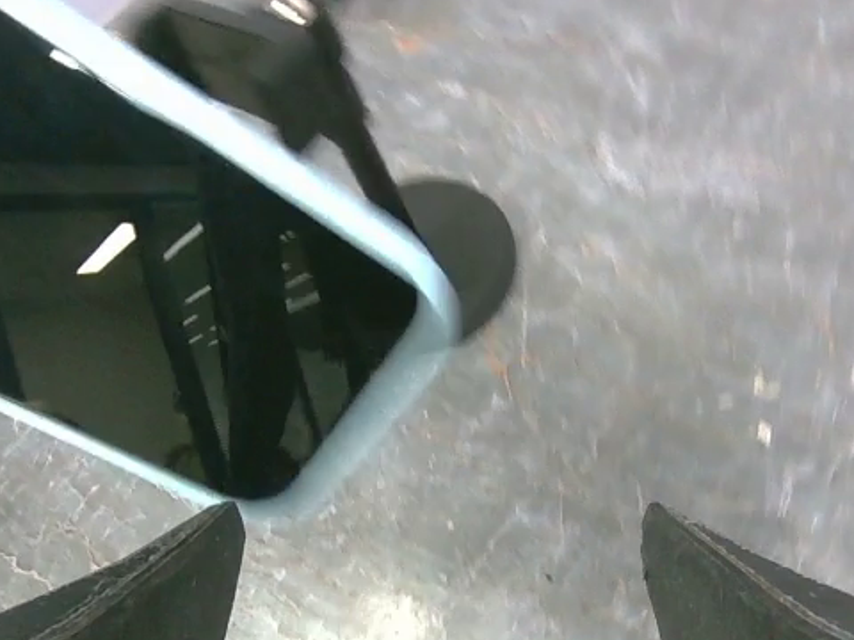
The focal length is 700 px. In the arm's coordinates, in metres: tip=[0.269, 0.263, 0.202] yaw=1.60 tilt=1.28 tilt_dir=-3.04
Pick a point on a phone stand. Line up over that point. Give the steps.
Phone stand: pixel (271, 59)
Spot straight below the gripper: (550, 630)
Offset right in the image ≈ -0.053 m
Offset up in the image ≈ 0.149 m
Image right, in the arm's axes = (cos(yaw), sin(yaw)) = (cos(1.60), sin(1.60)) = (-0.029, 1.000)
Image up, in the arm's axes = (-sin(yaw), cos(yaw)) = (-1.000, -0.029)
Move = offset right × image right + offset up × image up = -0.053 × (-0.029, 1.000) + 0.149 × (-1.000, -0.029) = (-0.147, -0.057) m
New position = tip + move = (0.269, 0.263) + (-0.147, -0.057) = (0.122, 0.206) m
Distance to move = √((-0.147)² + (-0.057)²) = 0.158 m
Lined up to begin with (within 0.02 m)? 0.158 ≥ 0.02, so no
